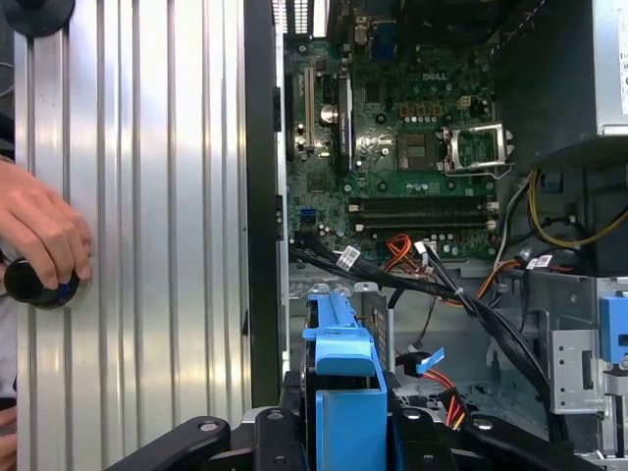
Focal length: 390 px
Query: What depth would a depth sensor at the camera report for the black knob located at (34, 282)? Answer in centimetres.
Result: 38.2cm
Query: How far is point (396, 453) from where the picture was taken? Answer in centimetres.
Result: 9.5cm
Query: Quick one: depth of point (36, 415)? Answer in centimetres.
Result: 43.2cm
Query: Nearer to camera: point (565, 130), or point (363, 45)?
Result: point (565, 130)
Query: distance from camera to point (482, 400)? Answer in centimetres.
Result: 40.6cm
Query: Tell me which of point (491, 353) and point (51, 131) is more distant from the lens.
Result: point (51, 131)
